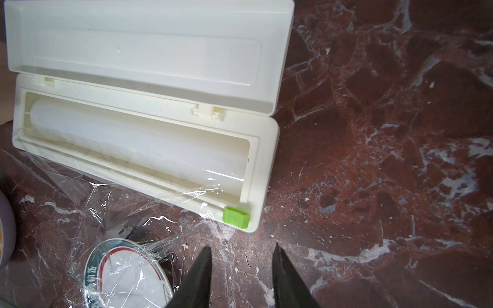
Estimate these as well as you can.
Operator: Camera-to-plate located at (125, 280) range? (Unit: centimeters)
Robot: The z-distance from the camera to the plate located at (125, 280) is 28.4 cm.
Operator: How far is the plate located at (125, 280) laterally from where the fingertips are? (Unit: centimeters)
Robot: The lateral shift required before the jaws line up with the plate located at (125, 280) is 19.0 cm to the left.
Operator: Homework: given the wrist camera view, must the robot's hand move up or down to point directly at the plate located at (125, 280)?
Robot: In the camera picture, the vertical way to aim at the plate located at (125, 280) is down.
